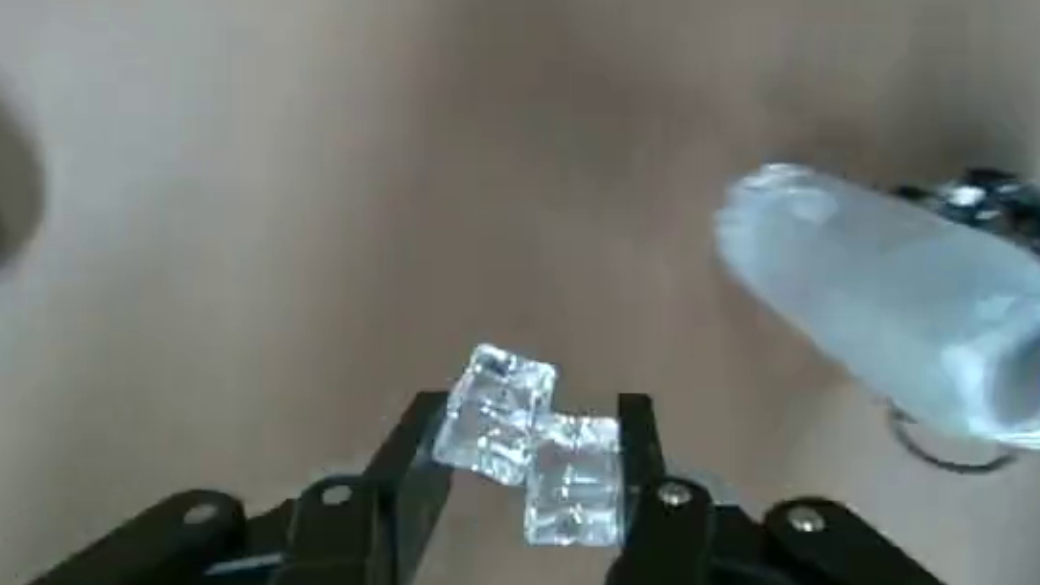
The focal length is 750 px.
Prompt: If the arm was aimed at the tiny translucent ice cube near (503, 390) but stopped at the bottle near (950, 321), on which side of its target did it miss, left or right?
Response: right

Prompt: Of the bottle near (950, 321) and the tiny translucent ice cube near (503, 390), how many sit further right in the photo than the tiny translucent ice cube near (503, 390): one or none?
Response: one

